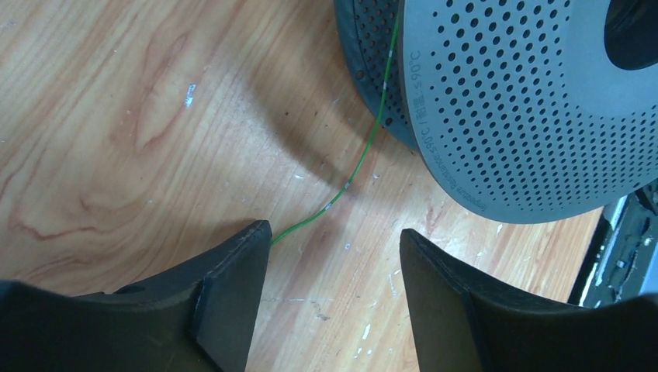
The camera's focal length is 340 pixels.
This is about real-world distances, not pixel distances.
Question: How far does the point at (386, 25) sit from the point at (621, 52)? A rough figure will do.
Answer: The real-world distance between the point at (621, 52) and the point at (386, 25) is approximately 4 inches.

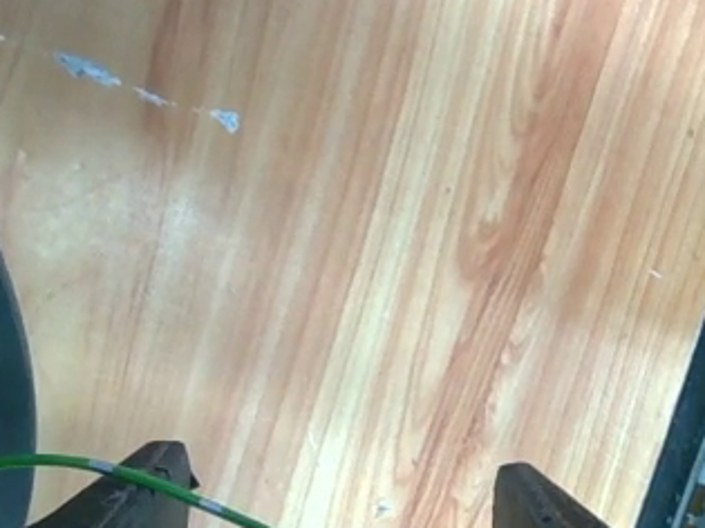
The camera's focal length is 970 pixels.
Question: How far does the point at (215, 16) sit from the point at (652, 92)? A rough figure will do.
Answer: The real-world distance between the point at (652, 92) and the point at (215, 16) is approximately 5 inches.

